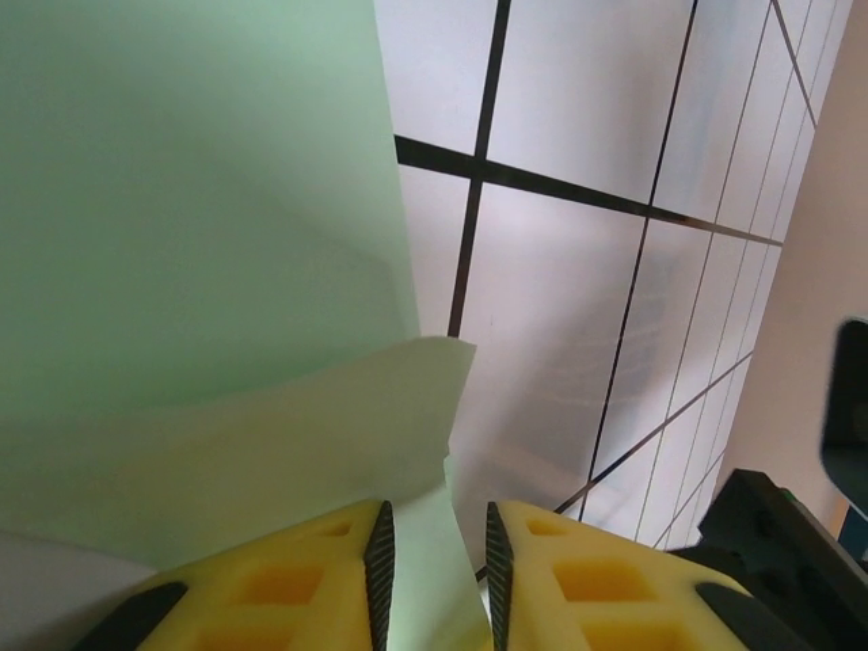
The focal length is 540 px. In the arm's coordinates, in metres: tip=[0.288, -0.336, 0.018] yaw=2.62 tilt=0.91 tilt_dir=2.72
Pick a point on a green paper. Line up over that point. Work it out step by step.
Green paper: at (204, 229)
Spot straight below the gripper: (390, 497)
Error right in the image ≈ -0.028 m
Error up in the image ≈ 0.054 m
Image right, in the arm's axes = (cos(yaw), sin(yaw)) = (cos(2.62), sin(2.62)) = (-0.867, 0.498)
Image up, in the arm's axes = (-sin(yaw), cos(yaw)) = (-0.498, -0.867)
Move = error right * image right + error up * image up = -0.028 * (-0.867, 0.498) + 0.054 * (-0.498, -0.867) = (-0.003, -0.061) m
Target = tip + move = (0.288, -0.336) + (-0.003, -0.061) = (0.285, -0.397) m
Distance to move = sqrt((-0.003)^2 + (-0.061)^2) = 0.061 m
Lined up already (within 0.02 m)? 0.061 >= 0.02, so no
